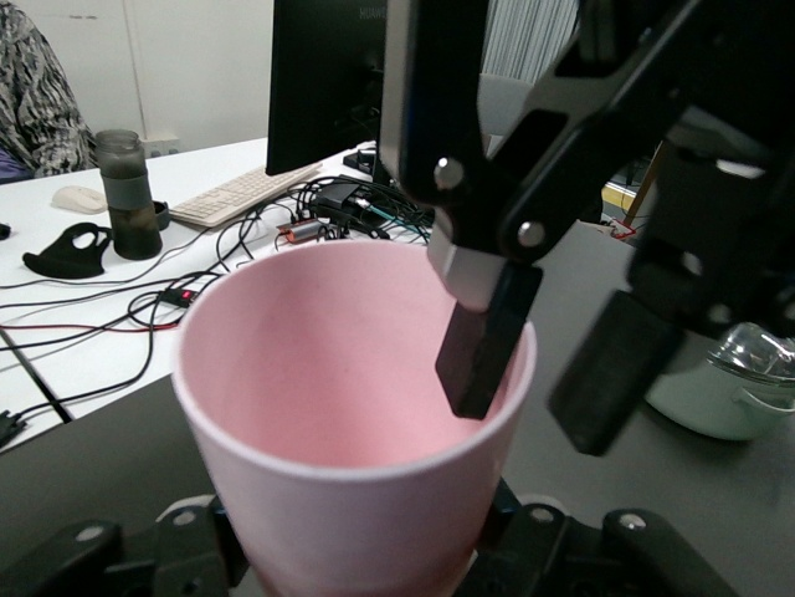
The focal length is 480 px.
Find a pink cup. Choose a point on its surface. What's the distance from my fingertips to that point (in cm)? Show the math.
Where the fingertips would meet: pixel (371, 486), depth: about 16.4 cm
Pink cup: pixel (354, 485), depth: about 7.1 cm
Ahead = object depth - fingertip depth = 7.1 - 16.4 = -9.3 cm
Right of the fingertips: about 0.3 cm
Down from the fingertips: about -3.6 cm
Distance = sqrt(ahead^2 + right^2 + down^2) = sqrt((-9.3)^2 + 0.3^2 + (-3.6)^2) = 10.0 cm
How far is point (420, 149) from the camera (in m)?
0.09
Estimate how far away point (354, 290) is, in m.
0.13
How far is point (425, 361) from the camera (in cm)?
13.6
